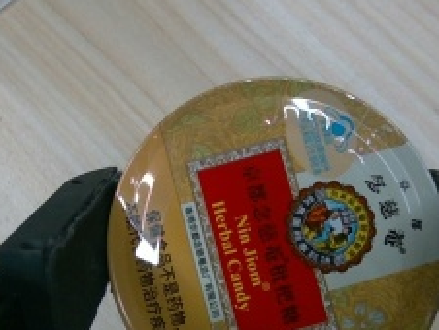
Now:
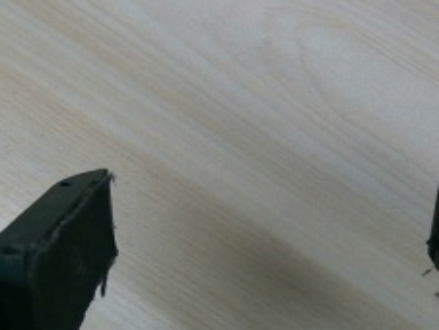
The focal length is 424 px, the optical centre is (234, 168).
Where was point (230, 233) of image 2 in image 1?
out of view
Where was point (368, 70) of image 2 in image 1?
out of view
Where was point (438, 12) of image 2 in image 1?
out of view
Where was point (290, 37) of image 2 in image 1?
out of view
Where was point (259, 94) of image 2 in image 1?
out of view
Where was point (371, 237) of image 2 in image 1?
out of view
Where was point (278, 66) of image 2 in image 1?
out of view
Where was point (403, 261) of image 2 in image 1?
out of view
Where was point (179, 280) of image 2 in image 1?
out of view
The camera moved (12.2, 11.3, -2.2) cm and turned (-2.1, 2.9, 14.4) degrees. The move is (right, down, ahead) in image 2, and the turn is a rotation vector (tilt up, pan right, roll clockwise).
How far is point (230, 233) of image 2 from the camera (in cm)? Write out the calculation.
Same point in image 1: out of view, so can't triangulate
Estimated depth ≈ 14.4 cm
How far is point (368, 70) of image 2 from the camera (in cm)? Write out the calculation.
Same point in image 1: out of view, so can't triangulate
Estimated depth ≈ 15.4 cm
